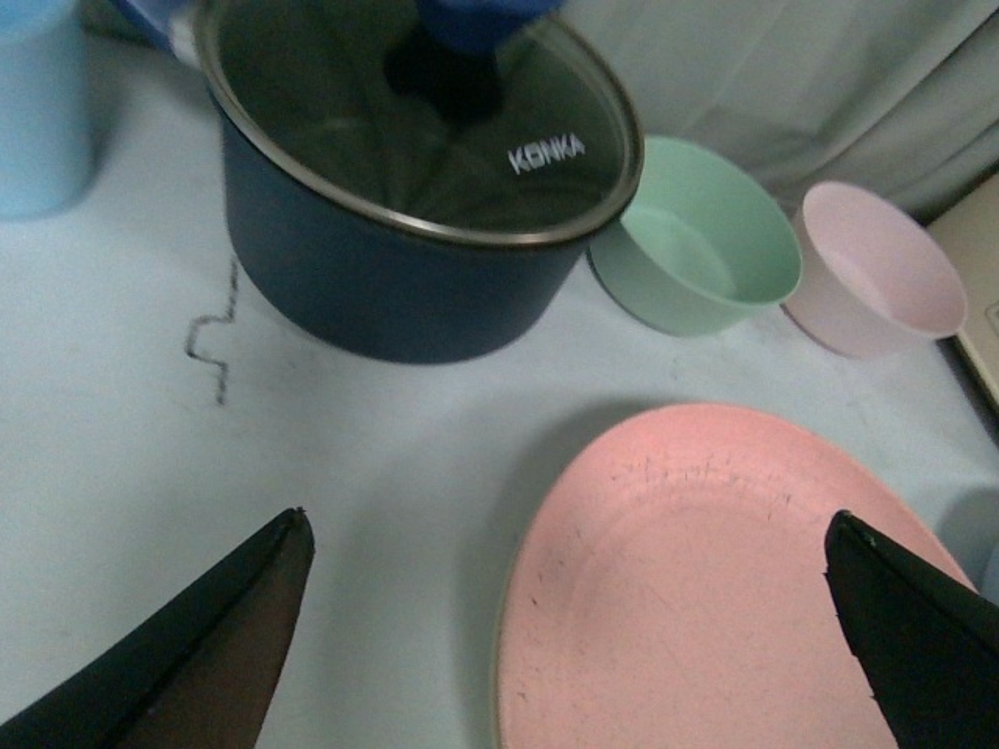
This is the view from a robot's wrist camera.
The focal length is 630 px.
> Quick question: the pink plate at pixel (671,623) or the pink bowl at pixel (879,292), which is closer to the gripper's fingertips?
The pink plate
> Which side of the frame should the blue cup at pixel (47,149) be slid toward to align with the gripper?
Right
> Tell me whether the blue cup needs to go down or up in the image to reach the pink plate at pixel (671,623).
Down
